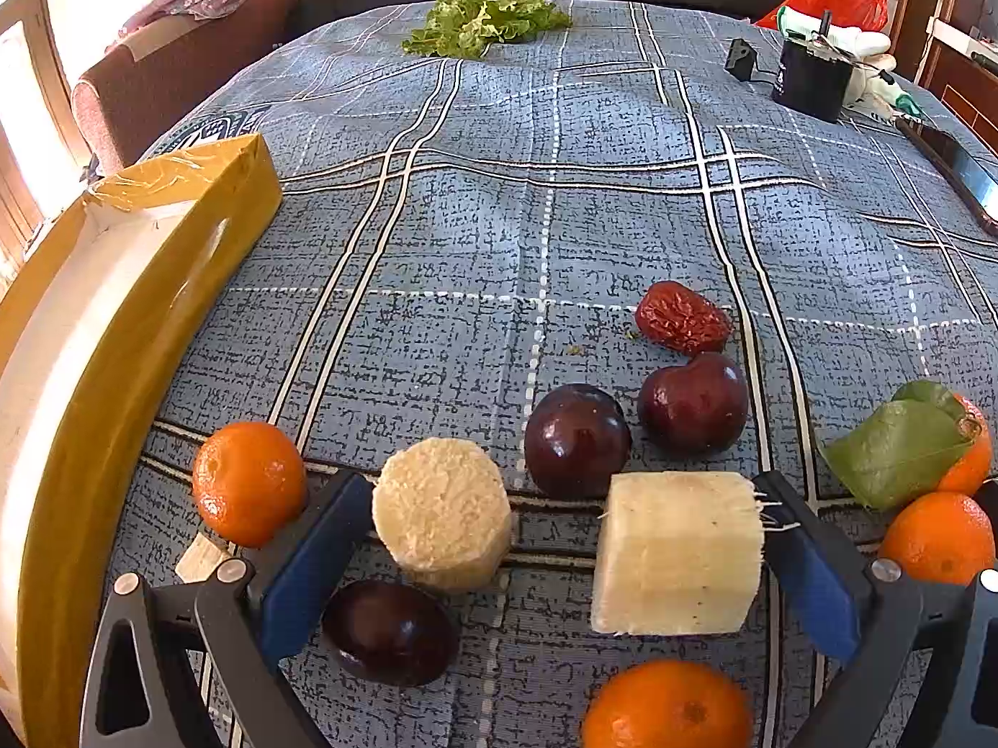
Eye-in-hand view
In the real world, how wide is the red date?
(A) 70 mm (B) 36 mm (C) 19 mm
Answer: (C) 19 mm
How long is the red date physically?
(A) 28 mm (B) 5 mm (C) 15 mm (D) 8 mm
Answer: (A) 28 mm
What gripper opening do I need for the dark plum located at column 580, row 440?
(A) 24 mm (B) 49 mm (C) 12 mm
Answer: (A) 24 mm
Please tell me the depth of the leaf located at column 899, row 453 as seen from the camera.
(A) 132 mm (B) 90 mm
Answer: (B) 90 mm
